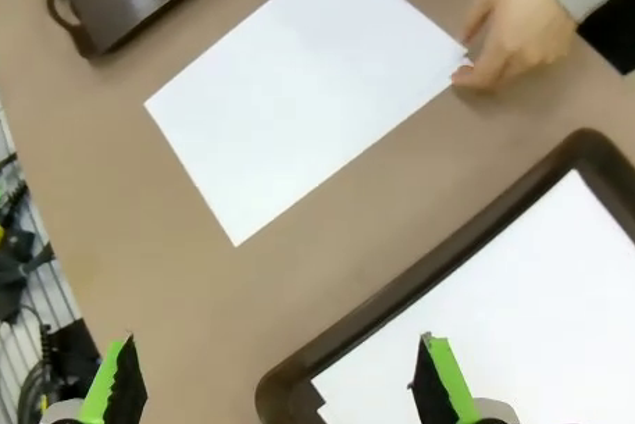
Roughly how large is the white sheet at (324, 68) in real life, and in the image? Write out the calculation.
Physical size ~ 29.9 cm
Edge pixels: (188, 173), (409, 4)
Size in pixels = sqrt((409 - 188)**2 + (173 - 4)**2) = 278 px
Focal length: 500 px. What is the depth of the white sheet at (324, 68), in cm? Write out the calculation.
Depth = focal length * physical size / size in pixels = 500 * 29.9 / 278 = 53.8 cm
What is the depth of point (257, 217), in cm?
48.0
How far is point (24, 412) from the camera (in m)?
0.63
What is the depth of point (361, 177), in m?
0.46
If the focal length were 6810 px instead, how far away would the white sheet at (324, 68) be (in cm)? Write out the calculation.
Depth = focal length * physical size / size in pixels = 6810 * 29.9 / 278 = 732.4 cm
